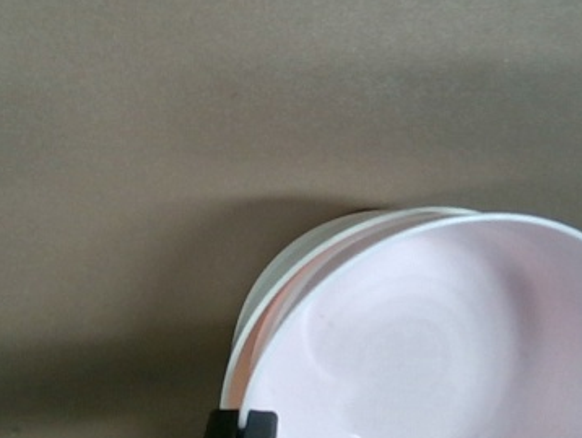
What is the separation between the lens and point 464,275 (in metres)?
0.202

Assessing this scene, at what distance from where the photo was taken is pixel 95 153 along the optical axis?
190 mm

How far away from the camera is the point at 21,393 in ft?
0.658

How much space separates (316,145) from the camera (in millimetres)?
205

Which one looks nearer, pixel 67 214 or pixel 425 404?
pixel 67 214

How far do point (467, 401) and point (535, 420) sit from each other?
0.073ft

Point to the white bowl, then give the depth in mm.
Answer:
(288, 282), 181 mm

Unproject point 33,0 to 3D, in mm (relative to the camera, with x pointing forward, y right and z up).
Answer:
(177, -73, 61)

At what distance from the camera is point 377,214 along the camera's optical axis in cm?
21.1

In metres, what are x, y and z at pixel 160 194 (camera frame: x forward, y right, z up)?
(0.197, -0.041, 0.008)

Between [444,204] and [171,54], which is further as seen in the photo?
[444,204]

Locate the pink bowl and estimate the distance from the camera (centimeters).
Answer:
[473,389], 21.2 centimeters

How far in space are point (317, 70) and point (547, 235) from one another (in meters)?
0.085

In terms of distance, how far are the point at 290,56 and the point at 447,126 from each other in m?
0.059

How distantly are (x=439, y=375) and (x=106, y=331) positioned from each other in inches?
4.39

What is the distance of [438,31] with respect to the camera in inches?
8.14

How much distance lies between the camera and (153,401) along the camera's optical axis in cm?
21.2

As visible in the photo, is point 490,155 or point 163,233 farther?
point 490,155

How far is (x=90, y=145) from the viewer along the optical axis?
189 millimetres
